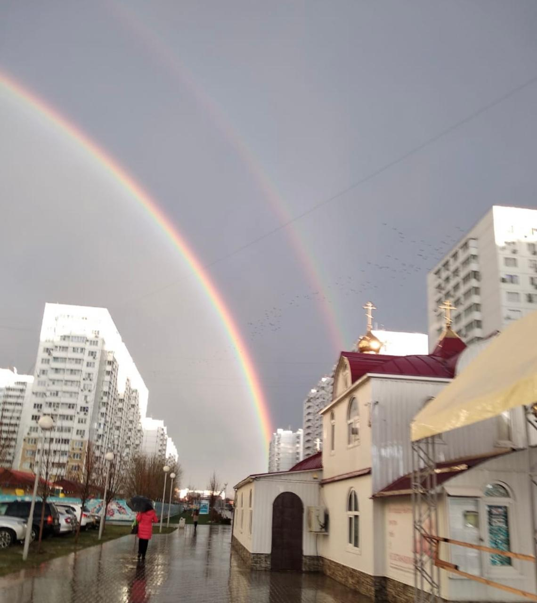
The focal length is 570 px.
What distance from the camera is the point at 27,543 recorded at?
17438 mm

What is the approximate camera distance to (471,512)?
12.0 metres

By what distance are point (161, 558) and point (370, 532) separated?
36.3ft

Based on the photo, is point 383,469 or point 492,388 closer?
point 492,388

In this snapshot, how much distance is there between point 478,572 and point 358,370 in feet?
31.0

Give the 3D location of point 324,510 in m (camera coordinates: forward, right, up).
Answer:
(20.25, 1.99, -7.38)

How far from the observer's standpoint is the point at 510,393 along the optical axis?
7.63 meters

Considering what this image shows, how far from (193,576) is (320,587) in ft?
13.1

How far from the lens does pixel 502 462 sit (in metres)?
12.3

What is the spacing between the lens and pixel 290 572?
779 inches

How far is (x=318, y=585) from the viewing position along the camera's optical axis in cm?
1677

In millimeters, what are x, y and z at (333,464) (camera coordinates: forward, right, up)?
(20422, 2308, -5816)

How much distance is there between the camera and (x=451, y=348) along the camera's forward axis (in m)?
22.1

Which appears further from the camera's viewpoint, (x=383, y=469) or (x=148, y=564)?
(x=148, y=564)

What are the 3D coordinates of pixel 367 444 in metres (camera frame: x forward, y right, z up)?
(16.75, 2.88, -4.16)

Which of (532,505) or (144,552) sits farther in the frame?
(144,552)

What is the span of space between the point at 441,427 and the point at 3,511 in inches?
867

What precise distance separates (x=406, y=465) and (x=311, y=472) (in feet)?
19.6

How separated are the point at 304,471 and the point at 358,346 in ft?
28.1

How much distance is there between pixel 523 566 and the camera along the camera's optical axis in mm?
11906

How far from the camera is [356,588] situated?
52.7ft

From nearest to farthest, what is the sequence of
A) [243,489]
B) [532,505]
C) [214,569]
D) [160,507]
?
[532,505] → [214,569] → [243,489] → [160,507]

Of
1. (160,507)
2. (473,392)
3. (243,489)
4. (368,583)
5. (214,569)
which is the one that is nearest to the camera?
(473,392)
